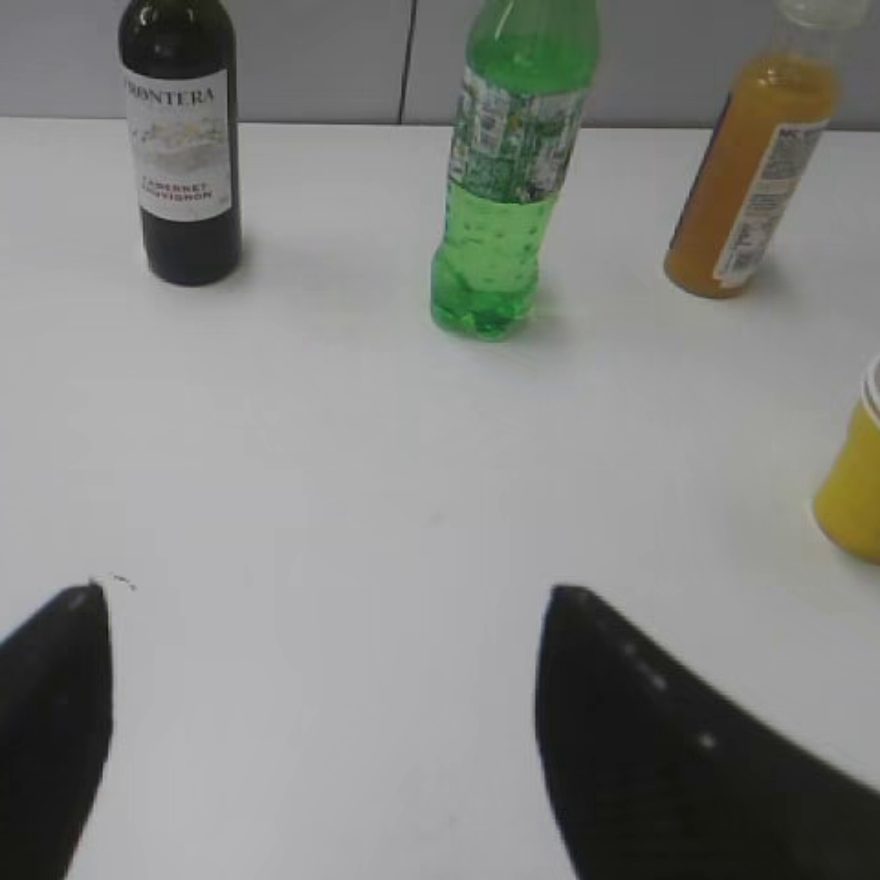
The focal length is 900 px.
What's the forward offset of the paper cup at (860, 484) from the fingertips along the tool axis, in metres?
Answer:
0.264
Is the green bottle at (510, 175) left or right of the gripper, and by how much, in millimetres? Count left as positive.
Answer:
-95
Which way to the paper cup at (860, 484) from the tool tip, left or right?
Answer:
right
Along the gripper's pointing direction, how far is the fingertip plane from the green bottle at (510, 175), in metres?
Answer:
0.353
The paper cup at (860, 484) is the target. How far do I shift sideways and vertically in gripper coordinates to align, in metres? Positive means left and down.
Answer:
(-0.240, 0.096)
